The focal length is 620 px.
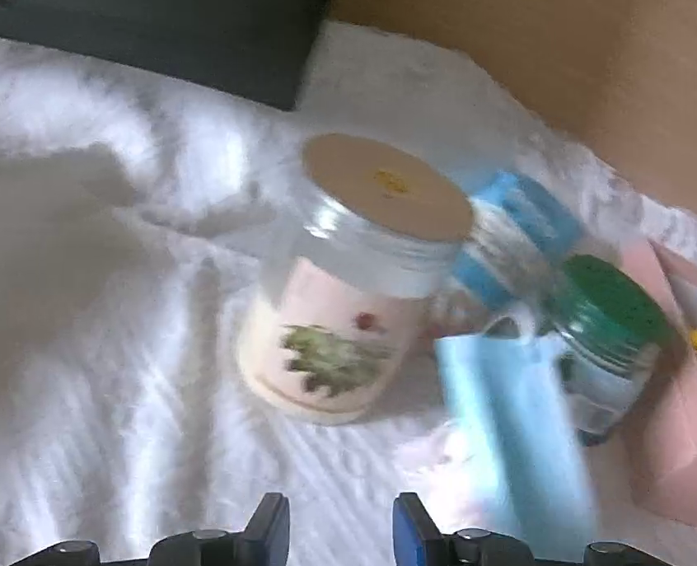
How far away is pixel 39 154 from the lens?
0.938ft

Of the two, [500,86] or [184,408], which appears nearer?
[184,408]

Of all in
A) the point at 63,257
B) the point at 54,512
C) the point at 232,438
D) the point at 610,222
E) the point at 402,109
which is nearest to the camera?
the point at 54,512

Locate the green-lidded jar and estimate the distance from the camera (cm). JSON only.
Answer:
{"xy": [610, 342], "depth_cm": 26.0}

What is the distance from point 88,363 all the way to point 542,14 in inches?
14.36

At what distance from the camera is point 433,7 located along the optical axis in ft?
1.281

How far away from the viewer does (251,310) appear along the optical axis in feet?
0.823

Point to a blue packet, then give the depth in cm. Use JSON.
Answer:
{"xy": [519, 226], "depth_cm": 35.4}

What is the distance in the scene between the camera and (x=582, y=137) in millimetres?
442

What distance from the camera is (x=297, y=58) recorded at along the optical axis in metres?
0.281

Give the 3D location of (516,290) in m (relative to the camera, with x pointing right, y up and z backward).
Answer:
(0.095, -0.003, -0.341)

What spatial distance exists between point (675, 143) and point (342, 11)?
27.6 cm

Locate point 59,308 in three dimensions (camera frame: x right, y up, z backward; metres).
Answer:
(-0.128, -0.009, -0.252)

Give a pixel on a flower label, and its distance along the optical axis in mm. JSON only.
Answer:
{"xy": [346, 301], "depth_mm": 219}

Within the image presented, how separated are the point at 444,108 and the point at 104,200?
0.215 meters

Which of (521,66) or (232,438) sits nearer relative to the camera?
(232,438)

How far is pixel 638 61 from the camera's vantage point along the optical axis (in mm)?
403

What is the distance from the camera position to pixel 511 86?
422 millimetres

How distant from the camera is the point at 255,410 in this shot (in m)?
0.251

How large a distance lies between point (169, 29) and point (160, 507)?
218 mm
